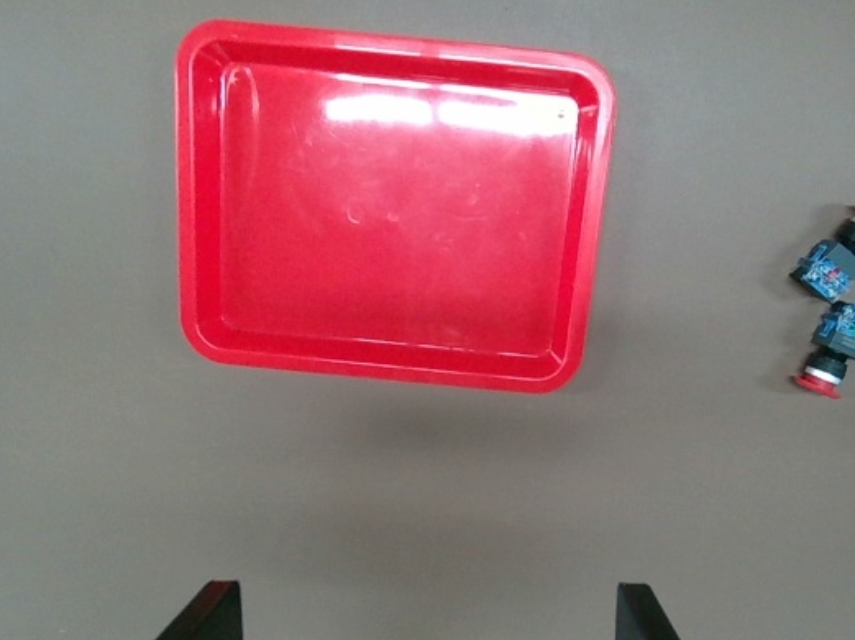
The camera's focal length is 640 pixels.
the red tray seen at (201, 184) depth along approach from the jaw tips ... 35 centimeters.
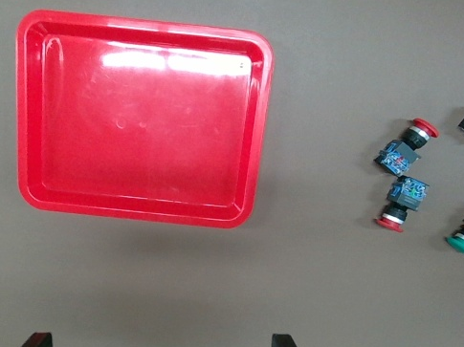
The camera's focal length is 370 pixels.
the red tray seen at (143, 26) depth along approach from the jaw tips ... 33 centimeters.
